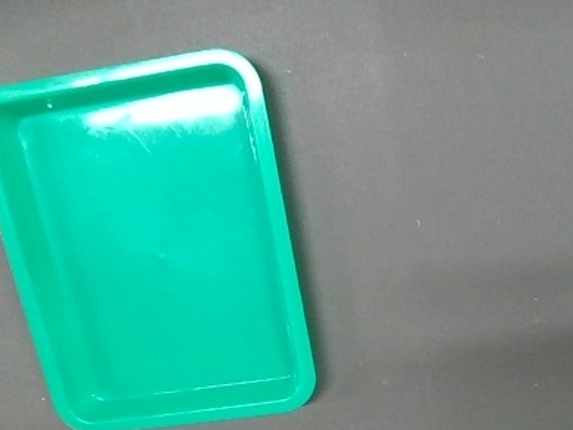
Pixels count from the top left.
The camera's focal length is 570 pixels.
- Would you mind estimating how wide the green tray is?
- Approximately 26.4 centimeters
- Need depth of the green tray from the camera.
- Approximately 54.9 centimeters
